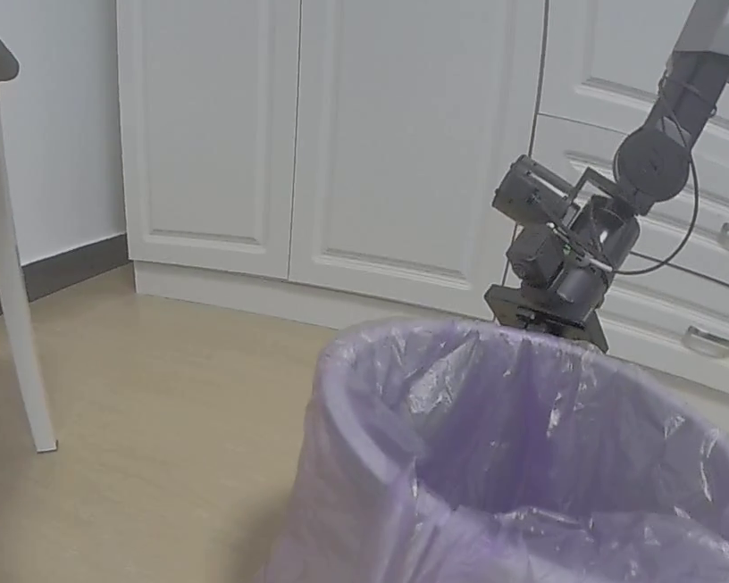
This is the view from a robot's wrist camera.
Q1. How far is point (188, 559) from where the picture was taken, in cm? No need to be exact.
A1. 34 centimeters

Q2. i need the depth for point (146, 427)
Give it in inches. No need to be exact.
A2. 21 inches

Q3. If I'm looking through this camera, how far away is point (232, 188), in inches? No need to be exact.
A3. 36 inches

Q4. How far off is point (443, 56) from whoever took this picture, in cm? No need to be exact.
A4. 78 centimeters

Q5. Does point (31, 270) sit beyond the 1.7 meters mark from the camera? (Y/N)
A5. N

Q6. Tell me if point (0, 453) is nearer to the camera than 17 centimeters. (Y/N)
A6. N

